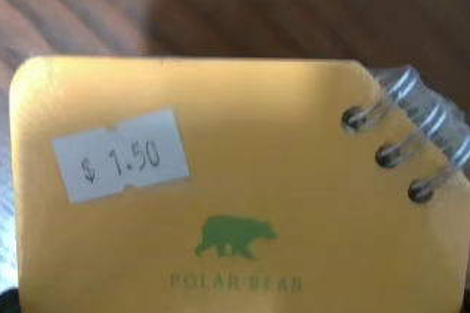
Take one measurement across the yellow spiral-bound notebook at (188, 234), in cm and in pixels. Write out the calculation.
Real size ≈ 7.7 cm
Edge pixels: (18, 232), (469, 238)
Size in the image = √((469 - 18)² + (238 - 232)²) = 451 px
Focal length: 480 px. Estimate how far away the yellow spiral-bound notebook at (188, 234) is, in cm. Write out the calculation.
Distance = focal length × real size / size in the image = 480 × 7.7 / 451 = 8.2 cm
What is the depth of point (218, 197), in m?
0.081
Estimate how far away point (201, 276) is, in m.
0.083
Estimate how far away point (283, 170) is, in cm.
8.0
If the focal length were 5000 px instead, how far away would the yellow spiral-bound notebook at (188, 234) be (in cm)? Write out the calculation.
Distance = focal length × real size / size in the image = 5000 × 7.7 / 451 = 85.4 cm
